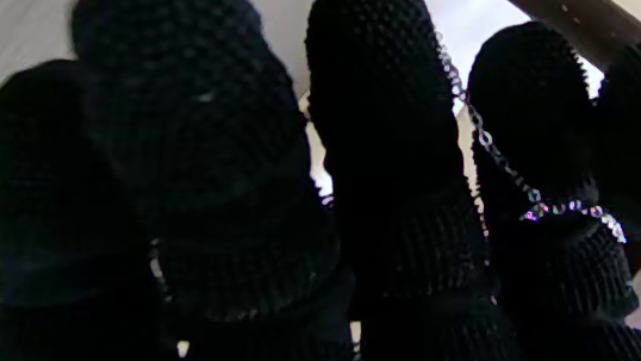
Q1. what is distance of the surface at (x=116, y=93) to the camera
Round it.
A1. ~6 centimeters.

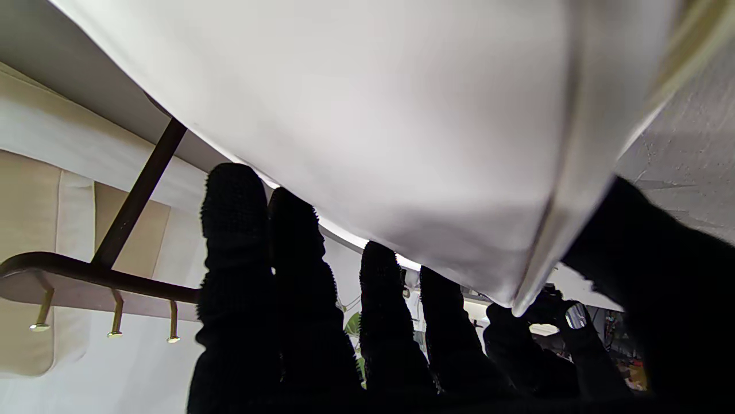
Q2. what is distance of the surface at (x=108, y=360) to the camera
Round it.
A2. ~39 centimeters.

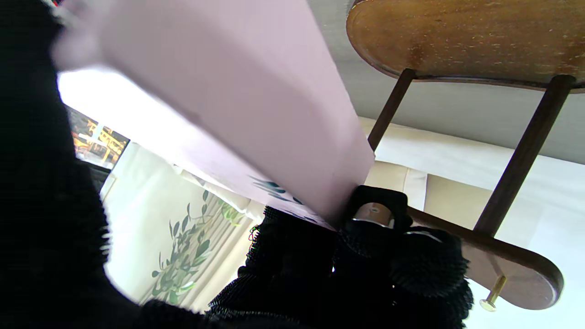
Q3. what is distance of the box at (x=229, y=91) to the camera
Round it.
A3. ~6 centimeters.

